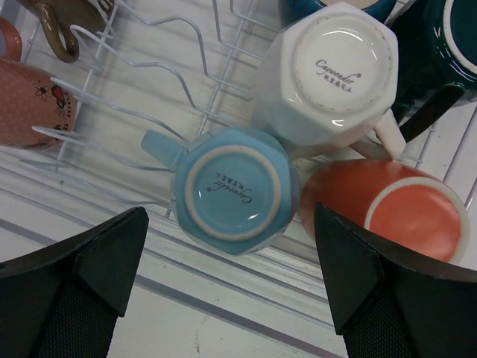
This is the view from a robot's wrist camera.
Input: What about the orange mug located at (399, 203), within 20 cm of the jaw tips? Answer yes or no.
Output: yes
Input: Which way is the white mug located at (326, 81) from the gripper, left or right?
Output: right
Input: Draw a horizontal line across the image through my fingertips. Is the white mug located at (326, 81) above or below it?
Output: above
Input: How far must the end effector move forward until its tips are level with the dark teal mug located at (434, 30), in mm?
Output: 93 mm
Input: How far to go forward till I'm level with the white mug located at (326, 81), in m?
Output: 0.047 m
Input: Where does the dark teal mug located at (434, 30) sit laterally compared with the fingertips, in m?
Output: right 0.118 m
